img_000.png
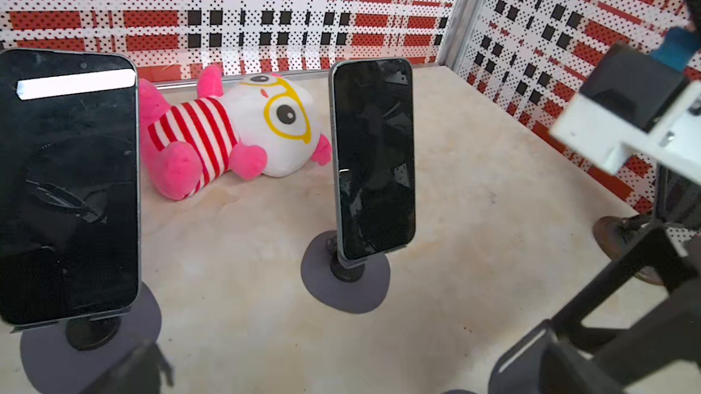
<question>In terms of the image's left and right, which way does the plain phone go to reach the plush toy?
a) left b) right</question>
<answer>a</answer>
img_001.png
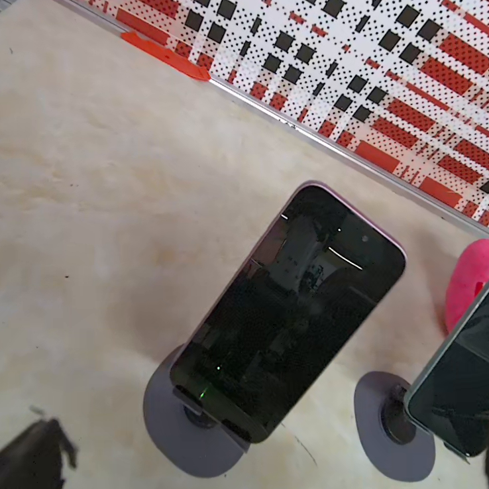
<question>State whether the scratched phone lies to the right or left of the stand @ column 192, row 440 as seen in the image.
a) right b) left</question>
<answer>a</answer>
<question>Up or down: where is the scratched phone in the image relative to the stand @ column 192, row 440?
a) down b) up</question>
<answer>b</answer>
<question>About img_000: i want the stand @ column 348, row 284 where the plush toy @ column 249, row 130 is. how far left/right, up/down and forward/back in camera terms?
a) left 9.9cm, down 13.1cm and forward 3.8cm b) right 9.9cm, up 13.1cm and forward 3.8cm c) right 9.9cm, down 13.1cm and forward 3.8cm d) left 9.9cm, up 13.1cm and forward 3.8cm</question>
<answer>d</answer>
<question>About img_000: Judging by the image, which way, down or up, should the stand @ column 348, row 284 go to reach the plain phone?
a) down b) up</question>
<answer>b</answer>
